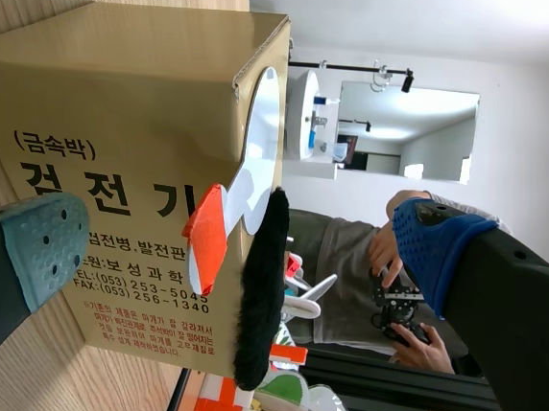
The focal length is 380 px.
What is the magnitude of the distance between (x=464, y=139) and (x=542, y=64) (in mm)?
616

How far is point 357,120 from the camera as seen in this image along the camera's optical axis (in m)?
2.607

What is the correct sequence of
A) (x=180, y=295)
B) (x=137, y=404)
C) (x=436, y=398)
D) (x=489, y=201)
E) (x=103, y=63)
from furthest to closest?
1. (x=489, y=201)
2. (x=436, y=398)
3. (x=137, y=404)
4. (x=180, y=295)
5. (x=103, y=63)

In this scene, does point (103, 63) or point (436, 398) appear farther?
point (436, 398)

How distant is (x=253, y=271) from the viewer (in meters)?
0.165

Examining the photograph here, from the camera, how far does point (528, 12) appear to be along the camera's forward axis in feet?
5.640

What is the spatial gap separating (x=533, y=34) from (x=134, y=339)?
2428 mm

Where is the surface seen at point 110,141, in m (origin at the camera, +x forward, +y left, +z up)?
(0.130, 0.057, 0.022)

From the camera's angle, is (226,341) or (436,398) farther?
(436,398)

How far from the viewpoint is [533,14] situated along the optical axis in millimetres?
1732

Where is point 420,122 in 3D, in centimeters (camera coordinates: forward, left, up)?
(252.8, -99.4, 56.9)

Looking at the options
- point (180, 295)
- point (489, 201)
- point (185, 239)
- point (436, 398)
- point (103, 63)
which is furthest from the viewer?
point (489, 201)

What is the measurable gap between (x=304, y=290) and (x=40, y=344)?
60.9cm

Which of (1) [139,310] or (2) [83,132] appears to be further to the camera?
(1) [139,310]

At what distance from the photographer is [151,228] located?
0.153m

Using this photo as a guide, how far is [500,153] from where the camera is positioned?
92.52 inches

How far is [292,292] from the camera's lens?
751 millimetres

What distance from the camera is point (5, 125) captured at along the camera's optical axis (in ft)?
0.446

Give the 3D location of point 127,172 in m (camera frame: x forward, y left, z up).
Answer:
(0.137, 0.054, 0.012)

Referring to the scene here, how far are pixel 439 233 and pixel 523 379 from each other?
34 millimetres

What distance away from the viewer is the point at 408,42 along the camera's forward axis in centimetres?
220.9

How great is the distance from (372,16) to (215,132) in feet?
7.067
